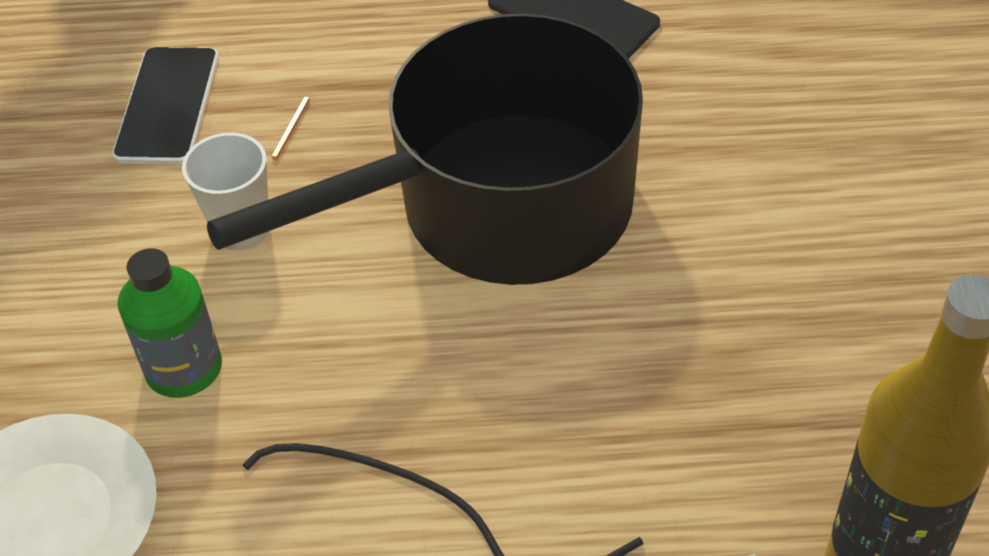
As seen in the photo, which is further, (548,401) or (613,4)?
(613,4)

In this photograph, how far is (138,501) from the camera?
3.368 ft

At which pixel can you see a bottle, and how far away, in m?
[922, 442], 0.811 m

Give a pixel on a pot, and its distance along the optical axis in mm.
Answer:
[497, 133], 1260 mm

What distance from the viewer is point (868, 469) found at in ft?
2.811

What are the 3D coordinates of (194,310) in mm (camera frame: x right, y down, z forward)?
(-218, 24, 1044)

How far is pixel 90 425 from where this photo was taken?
106.7 centimetres

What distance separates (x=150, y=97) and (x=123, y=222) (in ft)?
0.470

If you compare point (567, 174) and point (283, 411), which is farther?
point (567, 174)

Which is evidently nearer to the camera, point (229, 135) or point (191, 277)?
point (191, 277)

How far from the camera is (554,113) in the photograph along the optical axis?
1264mm

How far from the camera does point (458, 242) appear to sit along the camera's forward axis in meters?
1.133

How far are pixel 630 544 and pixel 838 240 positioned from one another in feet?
1.098

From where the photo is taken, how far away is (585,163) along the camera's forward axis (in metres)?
1.234

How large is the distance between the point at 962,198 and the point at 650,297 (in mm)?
283

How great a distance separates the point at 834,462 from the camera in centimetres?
104.0

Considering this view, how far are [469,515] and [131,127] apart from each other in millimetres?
500

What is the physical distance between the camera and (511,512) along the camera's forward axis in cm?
102.4

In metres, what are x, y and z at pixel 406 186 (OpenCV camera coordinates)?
(-0.071, -0.073, 1.147)
